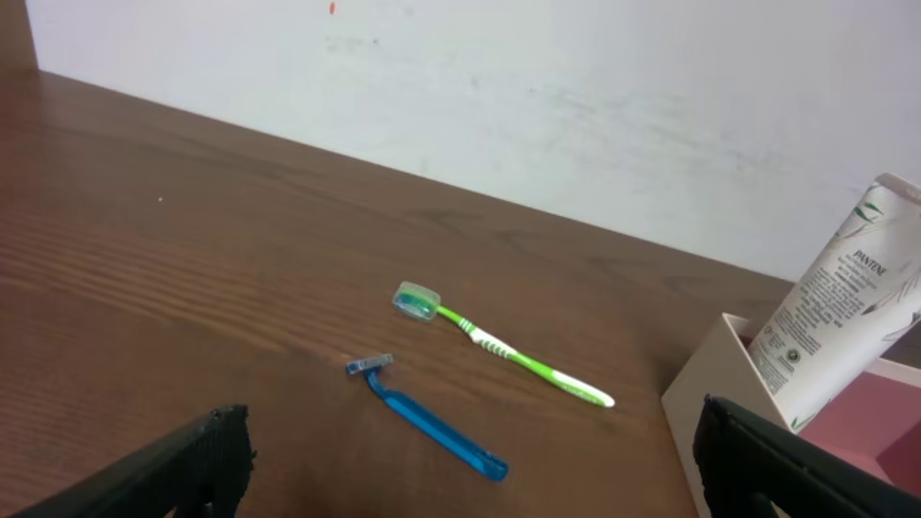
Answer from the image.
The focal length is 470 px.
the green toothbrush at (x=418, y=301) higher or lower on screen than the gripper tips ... higher
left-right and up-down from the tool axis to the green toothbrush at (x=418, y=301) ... left: 3.6 cm / down: 12.2 cm
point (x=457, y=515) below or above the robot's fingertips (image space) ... below
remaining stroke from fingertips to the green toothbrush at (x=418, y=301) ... 25.1 cm
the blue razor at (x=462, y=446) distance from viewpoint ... 28.0 cm
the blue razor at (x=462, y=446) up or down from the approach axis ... down
